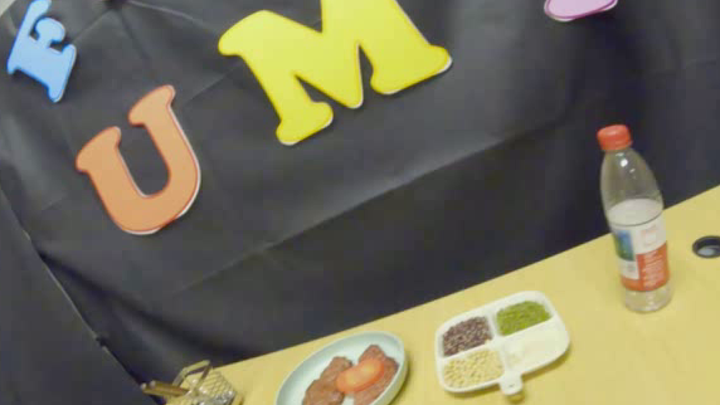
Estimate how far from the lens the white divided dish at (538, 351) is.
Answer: Roughly 0.397 metres
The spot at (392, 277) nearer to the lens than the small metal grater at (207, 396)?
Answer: No
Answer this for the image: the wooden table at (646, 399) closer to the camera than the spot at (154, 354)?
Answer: Yes
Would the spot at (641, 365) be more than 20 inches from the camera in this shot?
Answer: No
